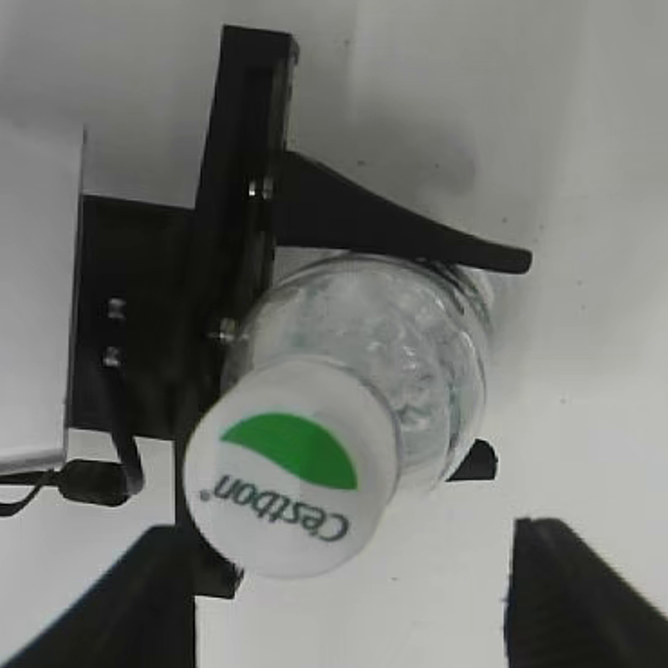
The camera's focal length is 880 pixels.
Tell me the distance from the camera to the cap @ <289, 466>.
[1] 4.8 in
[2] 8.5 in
[1] 4.8 in

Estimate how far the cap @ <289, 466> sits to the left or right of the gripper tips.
left 0.3 in

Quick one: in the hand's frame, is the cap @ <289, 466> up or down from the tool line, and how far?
up 0.6 in

